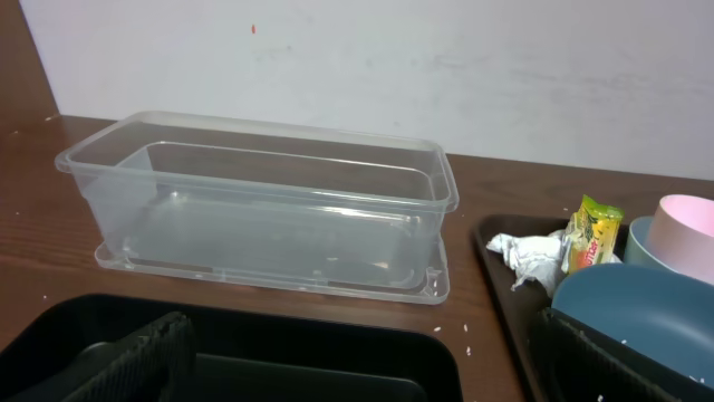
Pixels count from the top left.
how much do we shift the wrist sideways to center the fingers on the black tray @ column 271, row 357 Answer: 62 millimeters to the left.
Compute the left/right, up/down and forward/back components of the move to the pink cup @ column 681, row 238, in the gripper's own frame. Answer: 276 millimeters to the right / 91 millimeters down / 192 millimeters forward.
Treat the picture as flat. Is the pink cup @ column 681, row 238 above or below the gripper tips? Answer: Above.
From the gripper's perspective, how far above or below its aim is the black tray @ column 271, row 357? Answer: 141 millimeters down.
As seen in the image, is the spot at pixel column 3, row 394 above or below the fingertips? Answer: Below.
